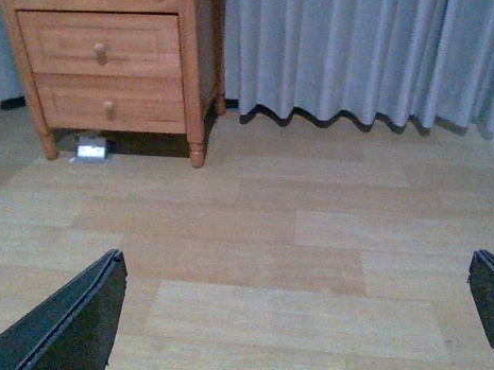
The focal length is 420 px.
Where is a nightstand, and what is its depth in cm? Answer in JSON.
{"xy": [117, 36], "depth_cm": 95.5}
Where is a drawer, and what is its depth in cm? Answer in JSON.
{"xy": [67, 43], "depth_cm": 97.2}
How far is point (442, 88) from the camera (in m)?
1.28
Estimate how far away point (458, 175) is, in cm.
115.5
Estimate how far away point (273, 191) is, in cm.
109.0
